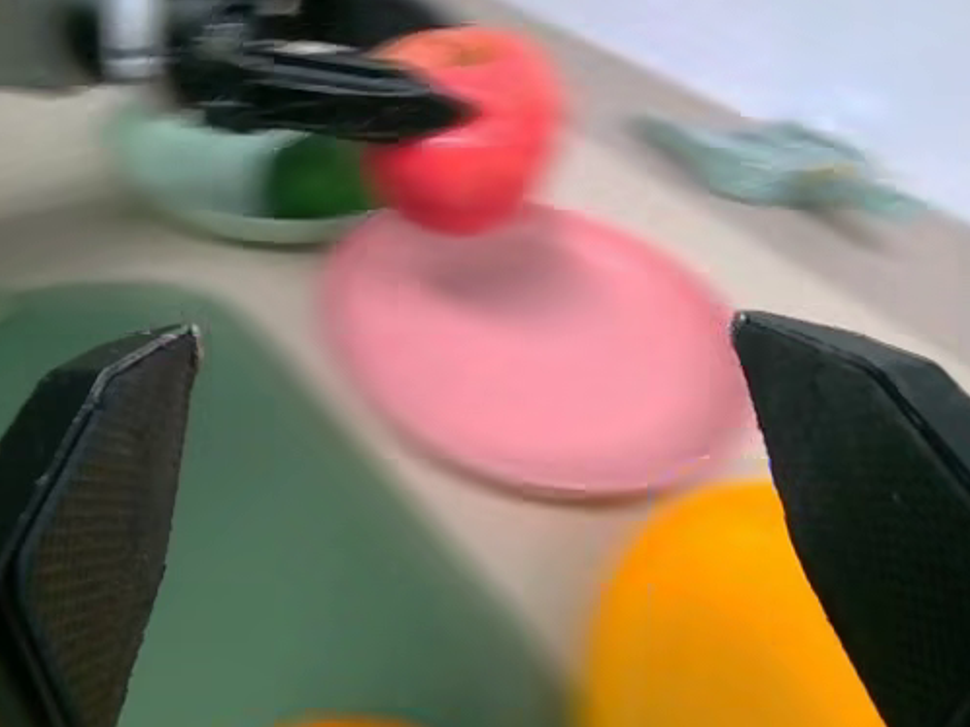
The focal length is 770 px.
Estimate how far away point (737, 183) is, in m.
0.543
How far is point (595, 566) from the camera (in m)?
0.264
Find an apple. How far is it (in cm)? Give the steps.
Position in the image: (465, 177)
Endpoints: (451, 231), (479, 27)
Apparent size = sqrt((479 - 451)**2 + (231 - 27)**2) = 206 px
True size ~ 7.8 cm
Depth = focal length * true size / apparent size = 770 * 7.8 / 206 = 29.2 cm
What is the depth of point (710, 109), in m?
0.659
